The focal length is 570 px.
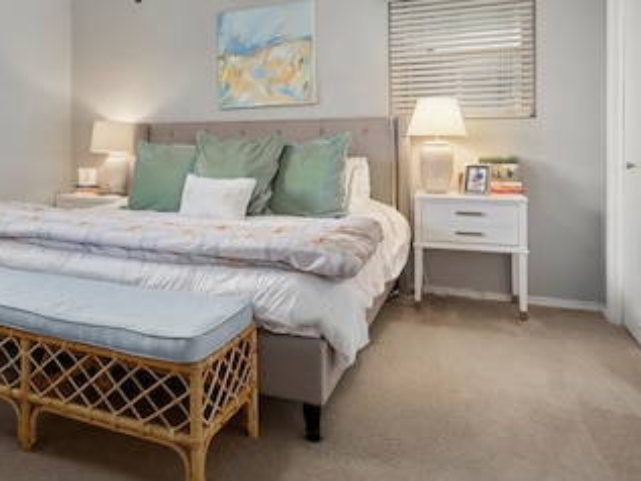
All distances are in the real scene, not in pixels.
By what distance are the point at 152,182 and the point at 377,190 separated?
5.02ft

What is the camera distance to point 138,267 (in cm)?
222

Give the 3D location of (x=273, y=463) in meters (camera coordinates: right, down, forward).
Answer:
(-0.17, 0.71, 1.92)

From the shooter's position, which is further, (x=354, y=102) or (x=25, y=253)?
(x=354, y=102)

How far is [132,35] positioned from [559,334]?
12.2ft

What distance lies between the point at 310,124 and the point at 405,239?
1.09 m

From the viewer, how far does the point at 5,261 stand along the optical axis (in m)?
2.35

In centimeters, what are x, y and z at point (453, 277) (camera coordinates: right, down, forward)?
(84, 23, 409)

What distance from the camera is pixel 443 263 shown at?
4.09 metres

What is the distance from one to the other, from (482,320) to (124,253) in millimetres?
2211

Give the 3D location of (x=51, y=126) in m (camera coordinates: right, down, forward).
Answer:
(-2.32, -0.97, 4.46)

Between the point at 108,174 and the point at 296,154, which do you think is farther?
the point at 108,174

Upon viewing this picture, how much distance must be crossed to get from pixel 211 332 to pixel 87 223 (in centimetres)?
109

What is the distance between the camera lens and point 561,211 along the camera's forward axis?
12.8ft

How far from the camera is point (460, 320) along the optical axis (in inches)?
141

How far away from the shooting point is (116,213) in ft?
9.78

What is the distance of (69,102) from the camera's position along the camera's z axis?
15.3 feet

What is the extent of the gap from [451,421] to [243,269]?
95cm

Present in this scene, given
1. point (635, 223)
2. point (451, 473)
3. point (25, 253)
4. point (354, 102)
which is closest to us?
point (451, 473)

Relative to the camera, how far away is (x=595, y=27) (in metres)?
3.68

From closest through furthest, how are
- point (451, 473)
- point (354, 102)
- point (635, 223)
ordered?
point (451, 473) < point (635, 223) < point (354, 102)

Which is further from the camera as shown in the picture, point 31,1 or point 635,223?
point 31,1

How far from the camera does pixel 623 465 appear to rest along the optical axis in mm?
2111
